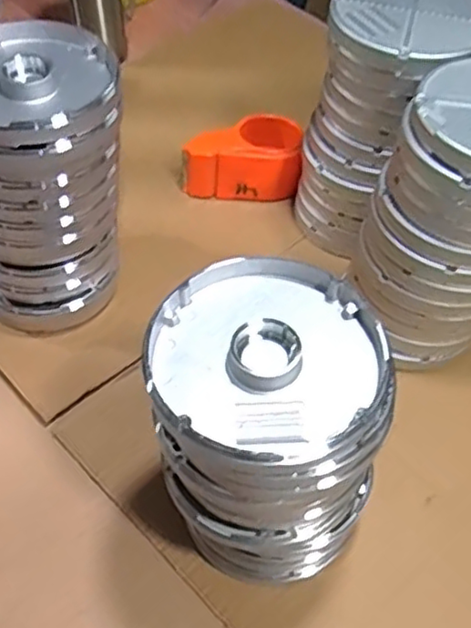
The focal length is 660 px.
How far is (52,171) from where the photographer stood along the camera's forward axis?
0.502m

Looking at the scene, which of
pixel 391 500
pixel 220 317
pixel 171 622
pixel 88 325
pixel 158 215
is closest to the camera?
pixel 220 317

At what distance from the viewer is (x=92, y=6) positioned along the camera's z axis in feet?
2.782

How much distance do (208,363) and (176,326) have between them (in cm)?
3.2

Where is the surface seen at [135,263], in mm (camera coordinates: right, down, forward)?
(-101, -50, 665)

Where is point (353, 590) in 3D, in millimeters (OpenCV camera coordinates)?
(89, 209, 494)

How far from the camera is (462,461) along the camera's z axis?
55.5 cm

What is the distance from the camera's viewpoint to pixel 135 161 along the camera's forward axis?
74.5 cm

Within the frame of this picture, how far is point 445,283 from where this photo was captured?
525 millimetres

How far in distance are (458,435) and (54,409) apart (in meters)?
0.353

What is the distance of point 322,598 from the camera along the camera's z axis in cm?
48.8

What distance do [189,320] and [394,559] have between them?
264mm

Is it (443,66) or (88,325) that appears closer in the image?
(443,66)

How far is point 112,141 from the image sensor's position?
1.712 feet

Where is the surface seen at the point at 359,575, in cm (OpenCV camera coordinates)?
(9.5, 20.0, 50.0)

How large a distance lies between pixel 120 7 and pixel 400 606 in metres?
0.769

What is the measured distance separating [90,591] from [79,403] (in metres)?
0.164

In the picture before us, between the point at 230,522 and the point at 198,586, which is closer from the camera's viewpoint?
the point at 230,522

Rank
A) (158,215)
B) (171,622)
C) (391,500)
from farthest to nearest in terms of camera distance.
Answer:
(158,215)
(391,500)
(171,622)

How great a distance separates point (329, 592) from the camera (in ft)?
1.613

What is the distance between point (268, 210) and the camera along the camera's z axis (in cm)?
74.0

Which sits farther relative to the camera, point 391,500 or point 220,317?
point 391,500

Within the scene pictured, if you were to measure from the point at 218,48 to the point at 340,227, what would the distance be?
35.8 cm
